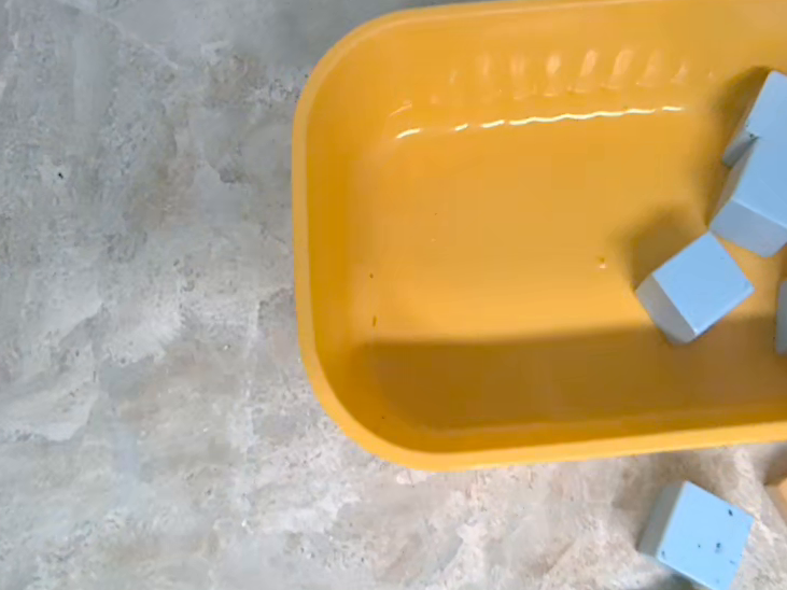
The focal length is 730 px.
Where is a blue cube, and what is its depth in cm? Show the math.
Pixel: (694, 537)
Opposite edges: (679, 572), (716, 497)
Span in the image = sqrt((716 - 679)^2 + (572 - 497)^2) = 84 px
Actual span ≈ 3.0 cm
Depth = focal length * actual span / span in the image = 730 * 3.0 / 84 = 26.1 cm
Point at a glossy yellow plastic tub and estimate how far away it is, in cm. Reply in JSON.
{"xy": [508, 142], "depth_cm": 33.2}
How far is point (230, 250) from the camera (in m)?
0.327
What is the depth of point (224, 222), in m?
0.329
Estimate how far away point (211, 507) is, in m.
0.302
